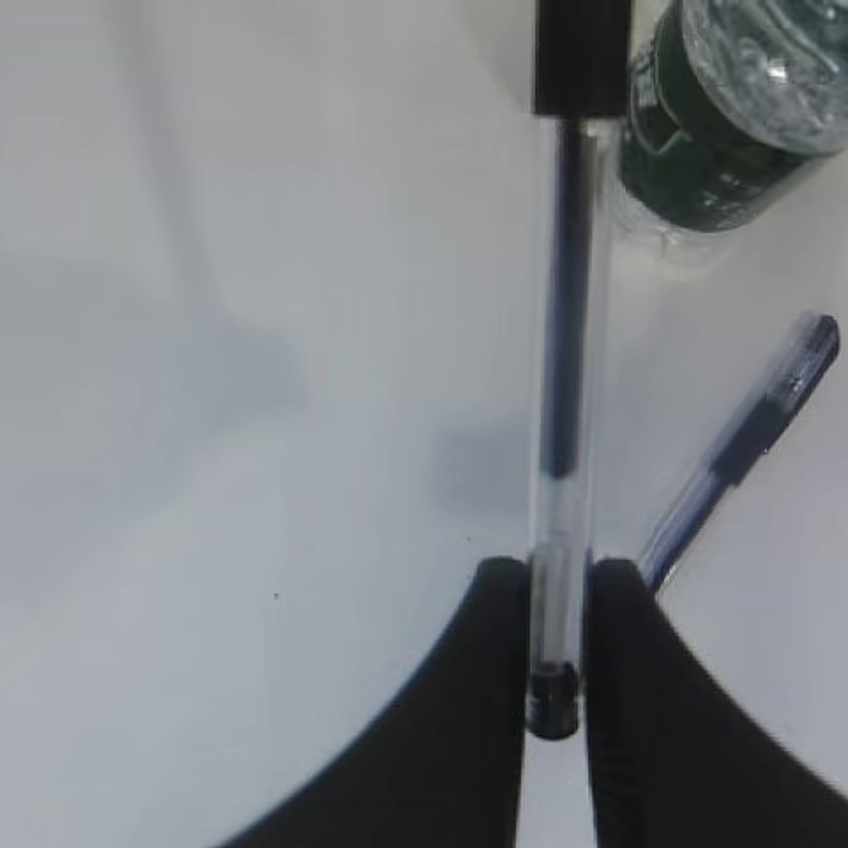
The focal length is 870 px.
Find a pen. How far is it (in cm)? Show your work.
Location: (758, 424)
Endpoints: (719, 438), (755, 463)
Size in the image = √((755 − 719)² + (463 − 438)²) = 44 px
Real size ≈ 1.4 cm
Depth = focal length × real size / size in the image = 870 × 1.4 / 44 = 27.7 cm
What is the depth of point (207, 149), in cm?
25.6
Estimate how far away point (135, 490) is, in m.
0.238
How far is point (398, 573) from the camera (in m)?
0.251
